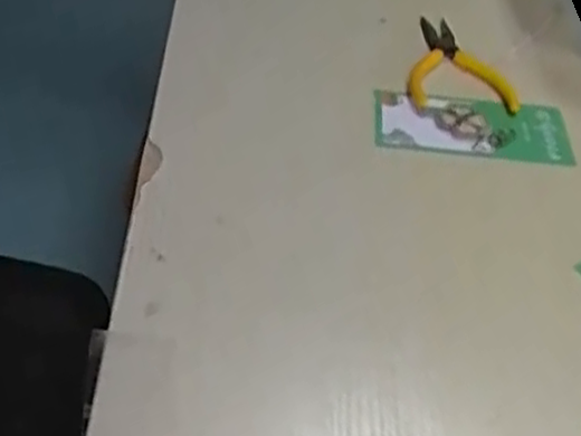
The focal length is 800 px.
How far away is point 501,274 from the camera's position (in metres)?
0.454

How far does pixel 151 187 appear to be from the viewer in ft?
1.547

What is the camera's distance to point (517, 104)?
56.6 centimetres

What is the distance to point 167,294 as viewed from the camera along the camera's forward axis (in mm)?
417

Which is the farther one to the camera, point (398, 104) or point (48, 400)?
point (48, 400)

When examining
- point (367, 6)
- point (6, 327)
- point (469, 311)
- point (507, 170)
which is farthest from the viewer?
point (6, 327)

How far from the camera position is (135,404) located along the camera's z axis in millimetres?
367

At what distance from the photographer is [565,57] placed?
0.620 metres

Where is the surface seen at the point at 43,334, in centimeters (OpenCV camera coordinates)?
(-23.0, 10.9, 73.8)

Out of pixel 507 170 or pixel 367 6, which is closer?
pixel 507 170

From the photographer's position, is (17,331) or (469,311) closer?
(469,311)

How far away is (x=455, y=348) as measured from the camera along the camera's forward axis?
0.409m

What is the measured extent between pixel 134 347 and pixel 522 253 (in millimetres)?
228

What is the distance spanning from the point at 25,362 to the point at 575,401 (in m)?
0.514

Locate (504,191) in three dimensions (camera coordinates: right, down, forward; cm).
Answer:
(13.4, -1.6, 51.0)

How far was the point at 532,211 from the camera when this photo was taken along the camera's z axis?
497 millimetres

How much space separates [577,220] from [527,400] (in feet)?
0.473

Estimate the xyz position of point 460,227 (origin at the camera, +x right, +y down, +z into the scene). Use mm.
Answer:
(100, 6, 478)

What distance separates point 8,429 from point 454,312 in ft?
1.600

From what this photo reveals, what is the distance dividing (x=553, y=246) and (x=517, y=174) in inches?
2.54

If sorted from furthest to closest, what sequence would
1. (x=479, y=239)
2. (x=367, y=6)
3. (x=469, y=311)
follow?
(x=367, y=6) → (x=479, y=239) → (x=469, y=311)

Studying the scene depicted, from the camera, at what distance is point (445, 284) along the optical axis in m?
0.440

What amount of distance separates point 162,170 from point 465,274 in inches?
7.41
